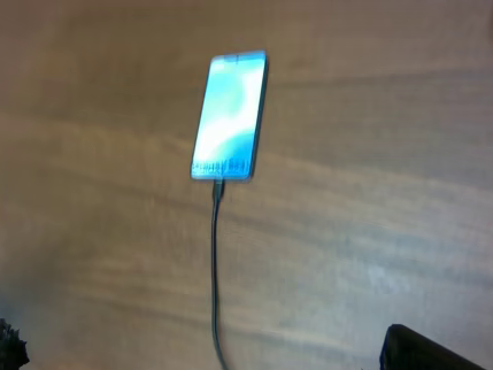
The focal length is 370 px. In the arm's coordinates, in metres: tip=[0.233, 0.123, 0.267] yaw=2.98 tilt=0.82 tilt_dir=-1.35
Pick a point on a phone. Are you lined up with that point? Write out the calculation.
Phone: pixel (224, 153)
Going straight down, the gripper lands at: (318, 331)
Offset right in the picture ≈ -0.085 m
Offset up in the picture ≈ 0.191 m
Picture right, in the arm's axes = (cos(yaw), sin(yaw)) = (cos(2.98), sin(2.98)) = (-0.987, 0.161)
Picture up, in the arm's axes = (-sin(yaw), cos(yaw)) = (-0.161, -0.987)
Move = offset right * picture right + offset up * picture up = -0.085 * (-0.987, 0.161) + 0.191 * (-0.161, -0.987) = (0.053, -0.202) m
Target = tip + move = (0.233, 0.123) + (0.053, -0.202) = (0.286, -0.079) m
Length of the move = sqrt(0.053^2 + (-0.202)^2) = 0.209 m
Lined up (within 0.02 m)? 0.209 >= 0.02, so no
